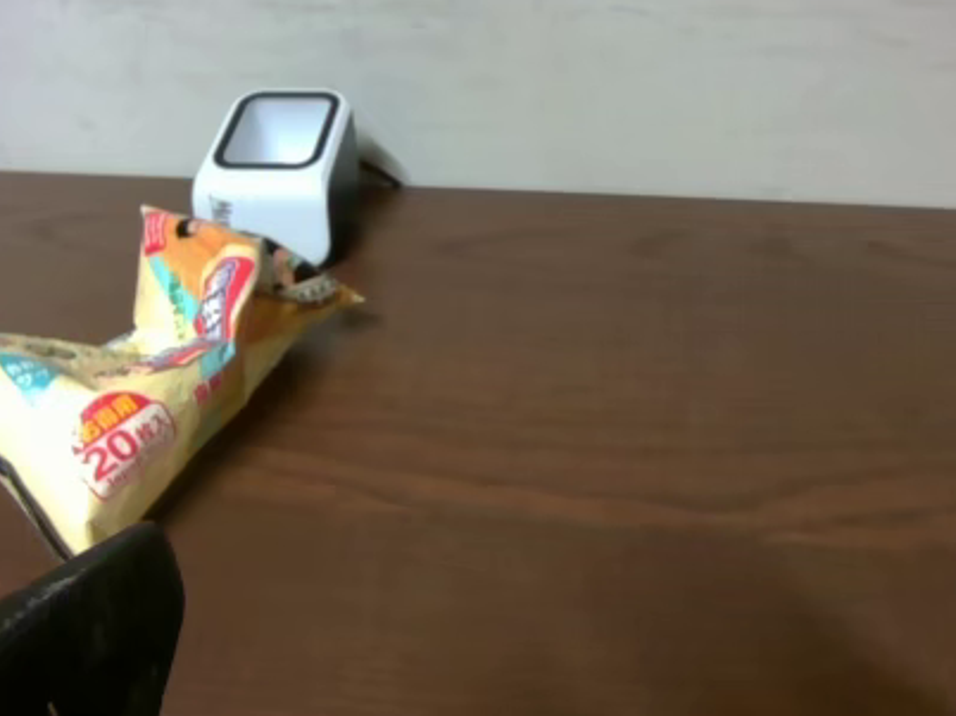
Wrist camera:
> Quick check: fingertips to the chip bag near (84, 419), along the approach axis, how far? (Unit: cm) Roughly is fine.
That'd be 18 cm.
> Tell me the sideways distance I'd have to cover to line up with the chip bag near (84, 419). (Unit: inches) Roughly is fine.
Something like 7 in to the left.
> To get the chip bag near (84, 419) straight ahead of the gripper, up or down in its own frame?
It's down in the gripper's frame.
